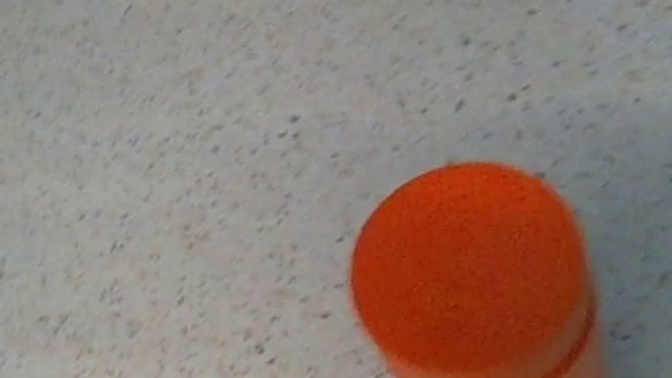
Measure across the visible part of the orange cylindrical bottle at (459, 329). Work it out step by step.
Actual size: about 4.7 cm
Edge pixels: (375, 345), (595, 305)
Size in pixels = sqrt((595 - 375)^2 + (345 - 305)^2) = 224 px
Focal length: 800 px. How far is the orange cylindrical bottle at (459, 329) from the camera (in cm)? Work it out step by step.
Depth = focal length * actual size / size in pixels = 800 * 4.7 / 224 = 16.8 cm
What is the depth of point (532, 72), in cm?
31.3
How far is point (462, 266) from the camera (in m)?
0.170
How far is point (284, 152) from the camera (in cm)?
34.4
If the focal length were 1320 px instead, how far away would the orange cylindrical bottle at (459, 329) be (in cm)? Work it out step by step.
Depth = focal length * actual size / size in pixels = 1320 * 4.7 / 224 = 27.7 cm
